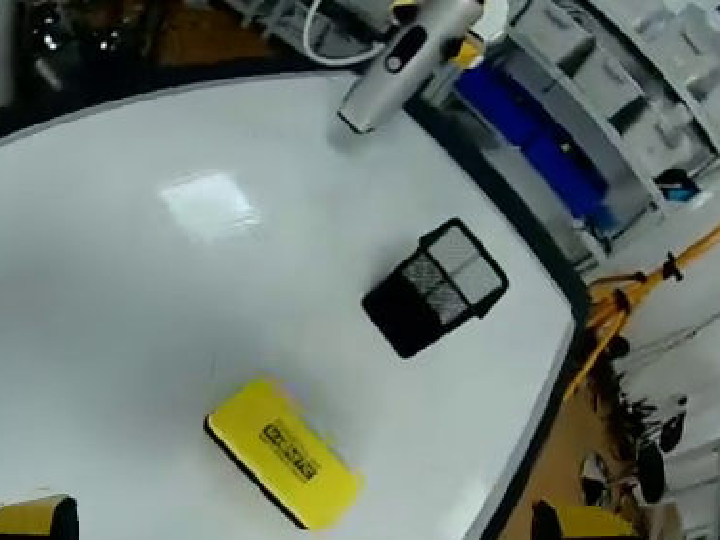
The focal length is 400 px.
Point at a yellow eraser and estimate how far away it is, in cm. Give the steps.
Location: (259, 427)
Edge pixels: (231, 398), (341, 514)
Apparent size = sqrt((341 - 231)^2 + (514 - 398)^2) = 160 px
Physical size: about 10.8 cm
Depth = focal length * physical size / apparent size = 400 * 10.8 / 160 = 27.0 cm
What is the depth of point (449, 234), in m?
0.342
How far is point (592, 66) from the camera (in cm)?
107.5
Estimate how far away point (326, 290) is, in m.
0.366
